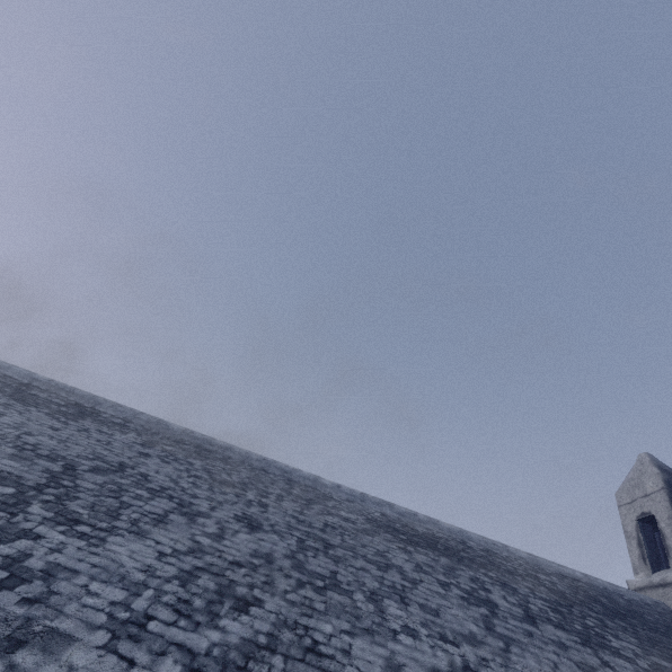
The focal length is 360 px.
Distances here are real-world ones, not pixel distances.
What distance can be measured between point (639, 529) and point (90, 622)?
12.5 meters

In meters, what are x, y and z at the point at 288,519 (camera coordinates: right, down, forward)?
(-0.88, 3.40, 6.60)

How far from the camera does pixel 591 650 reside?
18.3ft

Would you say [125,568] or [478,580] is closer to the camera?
[125,568]

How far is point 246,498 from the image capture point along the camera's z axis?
686cm

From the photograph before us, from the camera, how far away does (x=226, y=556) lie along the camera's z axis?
199 inches

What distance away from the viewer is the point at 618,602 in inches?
294

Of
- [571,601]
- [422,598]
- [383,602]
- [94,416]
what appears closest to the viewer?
[383,602]

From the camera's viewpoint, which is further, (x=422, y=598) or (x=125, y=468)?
(x=125, y=468)

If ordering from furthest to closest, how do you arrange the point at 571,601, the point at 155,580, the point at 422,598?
the point at 571,601 → the point at 422,598 → the point at 155,580

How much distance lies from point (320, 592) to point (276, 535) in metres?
1.32

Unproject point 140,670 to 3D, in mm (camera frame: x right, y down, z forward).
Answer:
(-1762, 3030, 3241)

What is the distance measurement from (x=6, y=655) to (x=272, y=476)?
5.39m

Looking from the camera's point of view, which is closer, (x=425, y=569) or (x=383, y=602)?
(x=383, y=602)

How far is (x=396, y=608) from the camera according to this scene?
5093 mm

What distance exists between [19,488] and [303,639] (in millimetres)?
4400

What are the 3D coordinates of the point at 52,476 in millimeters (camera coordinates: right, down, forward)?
(-4390, 2201, 5632)

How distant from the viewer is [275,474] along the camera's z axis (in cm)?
838

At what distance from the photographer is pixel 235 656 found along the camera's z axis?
143 inches

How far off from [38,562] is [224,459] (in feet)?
14.5

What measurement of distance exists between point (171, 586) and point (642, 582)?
1121 centimetres

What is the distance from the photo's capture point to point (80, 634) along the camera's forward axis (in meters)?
3.38

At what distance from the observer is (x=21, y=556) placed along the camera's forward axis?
400 centimetres
